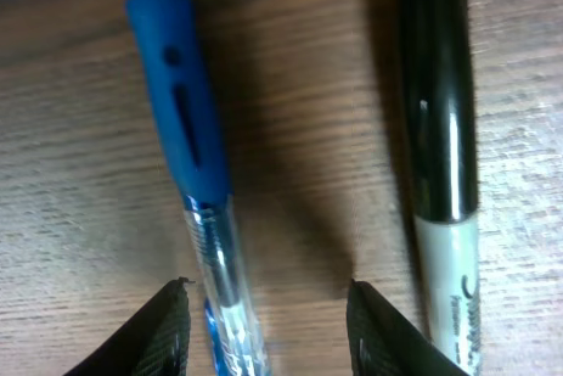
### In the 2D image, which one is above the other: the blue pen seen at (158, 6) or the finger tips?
the blue pen seen at (158, 6)

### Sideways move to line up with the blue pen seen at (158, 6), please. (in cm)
1.9 left

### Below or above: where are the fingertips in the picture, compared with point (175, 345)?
above

